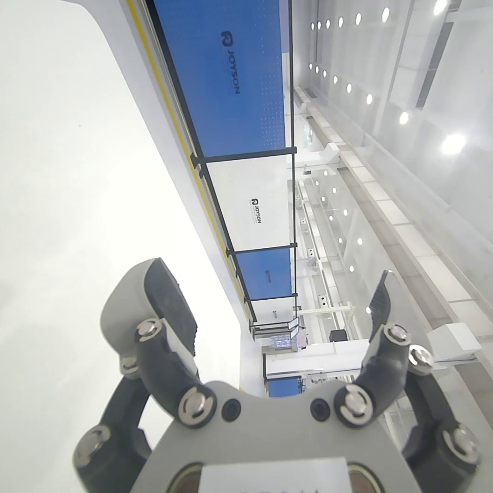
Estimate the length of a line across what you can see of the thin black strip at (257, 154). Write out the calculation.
Actual size: about 111.8 cm
Opposite edges: (197, 161), (296, 150)
Size in pixels = sqrt((296 - 197)^2 + (161 - 150)^2) = 100 px
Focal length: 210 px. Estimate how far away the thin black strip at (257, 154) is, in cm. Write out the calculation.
Distance from the camera = focal length * actual size / size in pixels = 210 * 111.8 / 100 = 234.8 cm
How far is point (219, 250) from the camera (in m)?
2.943
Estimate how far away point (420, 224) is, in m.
4.743
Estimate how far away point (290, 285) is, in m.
3.718
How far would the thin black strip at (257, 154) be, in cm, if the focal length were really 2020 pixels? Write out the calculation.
Distance from the camera = focal length * actual size / size in pixels = 2020 * 111.8 / 100 = 2258.4 cm
